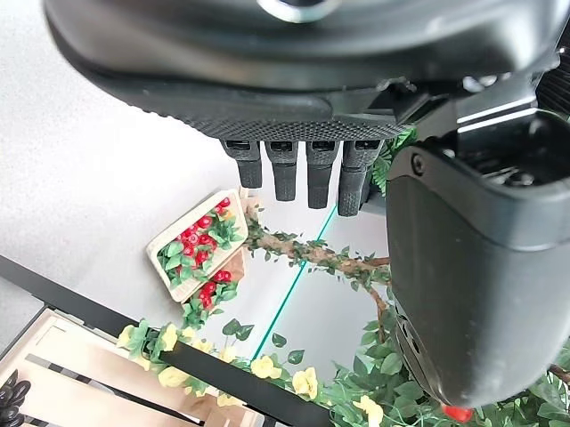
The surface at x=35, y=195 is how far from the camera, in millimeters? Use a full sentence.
The camera is separated from the surface at x=35, y=195 by 581mm.
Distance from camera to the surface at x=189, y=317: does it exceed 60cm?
Yes.
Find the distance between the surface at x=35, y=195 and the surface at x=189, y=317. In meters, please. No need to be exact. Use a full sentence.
A straight line from the surface at x=35, y=195 to the surface at x=189, y=317 would be 0.71m long.
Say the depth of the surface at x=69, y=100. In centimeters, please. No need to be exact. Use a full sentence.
From the viewpoint of this photo, the surface at x=69, y=100 is 59cm away.
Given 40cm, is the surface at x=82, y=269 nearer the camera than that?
No.
